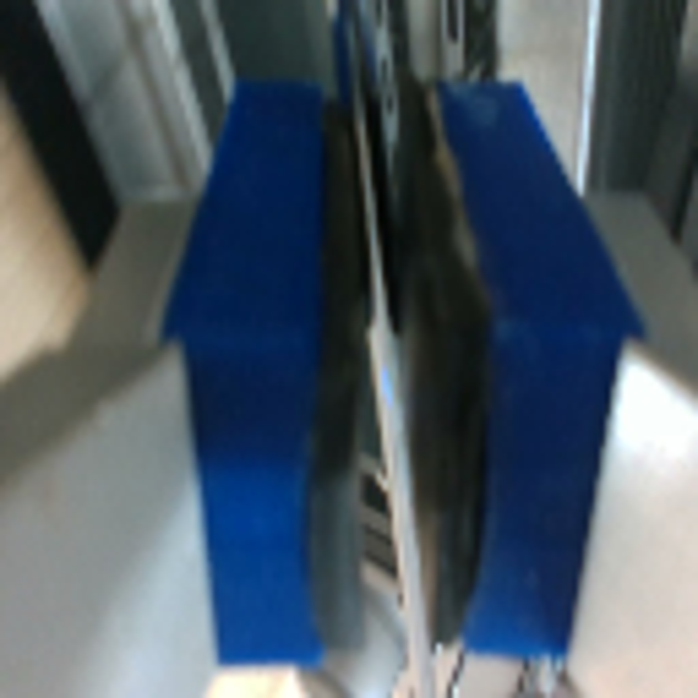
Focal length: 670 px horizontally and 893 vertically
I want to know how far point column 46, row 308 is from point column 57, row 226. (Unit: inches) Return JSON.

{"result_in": 0.6}

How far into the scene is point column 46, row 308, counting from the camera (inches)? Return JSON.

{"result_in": 6.1}

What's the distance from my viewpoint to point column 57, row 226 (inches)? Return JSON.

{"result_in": 6.1}

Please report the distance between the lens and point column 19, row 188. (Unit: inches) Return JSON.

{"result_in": 5.7}

